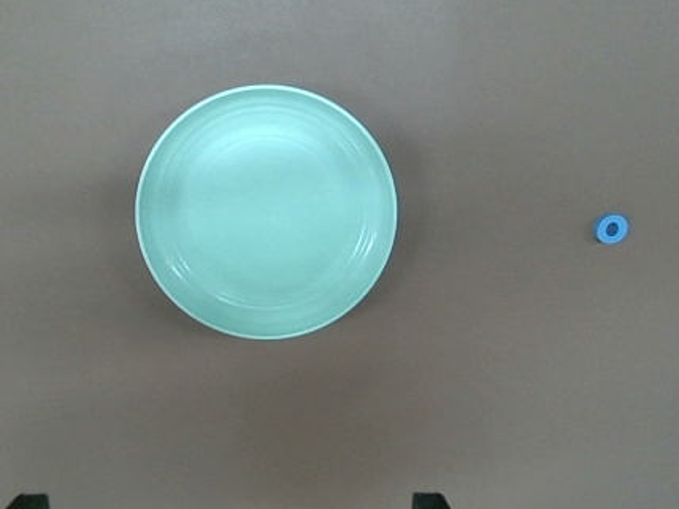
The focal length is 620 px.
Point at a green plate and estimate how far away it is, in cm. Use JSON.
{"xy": [268, 197], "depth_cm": 48.7}
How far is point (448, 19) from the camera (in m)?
0.45
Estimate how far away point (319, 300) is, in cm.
50.7
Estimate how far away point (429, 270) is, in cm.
51.2
